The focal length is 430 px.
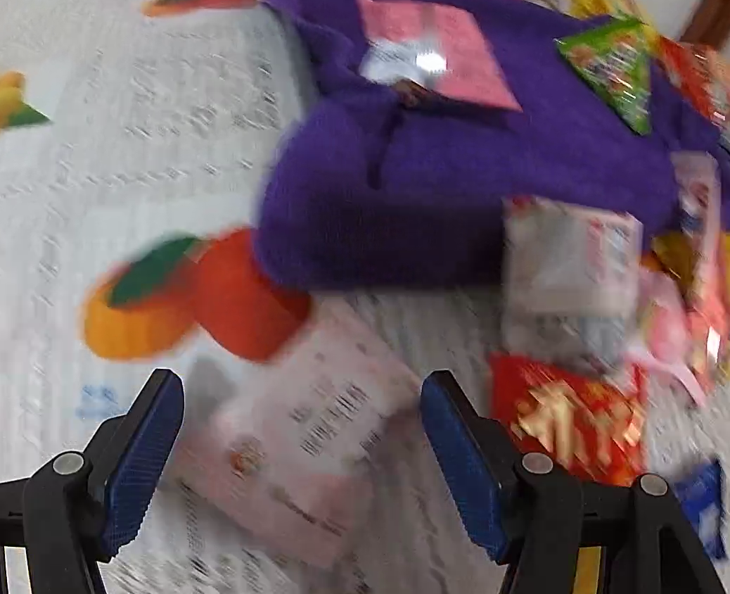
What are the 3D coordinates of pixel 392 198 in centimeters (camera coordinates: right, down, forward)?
(0.9, -3.1, 13.4)

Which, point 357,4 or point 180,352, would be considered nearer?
point 180,352

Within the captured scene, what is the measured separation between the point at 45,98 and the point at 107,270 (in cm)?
12.6

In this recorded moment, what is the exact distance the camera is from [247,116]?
18.6 cm

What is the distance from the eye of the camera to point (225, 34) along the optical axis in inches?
8.60

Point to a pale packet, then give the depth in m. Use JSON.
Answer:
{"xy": [310, 446], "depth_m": 0.118}

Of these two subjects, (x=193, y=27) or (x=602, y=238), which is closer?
(x=602, y=238)

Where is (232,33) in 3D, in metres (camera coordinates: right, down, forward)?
(-0.077, -0.161, 0.220)

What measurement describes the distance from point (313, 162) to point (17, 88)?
196 mm

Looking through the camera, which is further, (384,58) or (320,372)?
(384,58)

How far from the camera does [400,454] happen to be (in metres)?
0.133

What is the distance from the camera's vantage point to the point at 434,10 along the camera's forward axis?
0.181m

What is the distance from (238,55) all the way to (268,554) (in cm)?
23.9

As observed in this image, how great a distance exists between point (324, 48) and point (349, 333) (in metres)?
0.126

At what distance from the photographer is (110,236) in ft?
0.468

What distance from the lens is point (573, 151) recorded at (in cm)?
22.9

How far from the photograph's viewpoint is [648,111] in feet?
0.860

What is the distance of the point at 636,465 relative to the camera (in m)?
0.126
